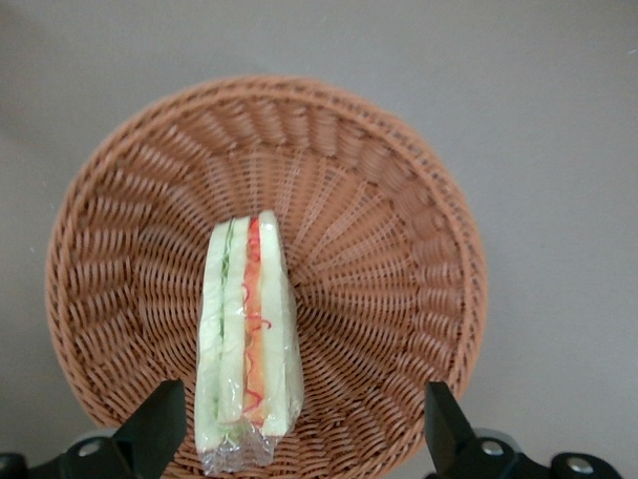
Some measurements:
Work out how far the gripper fingertips are from the weave at (x=367, y=273).
Answer: My estimate: 15.3 centimetres.
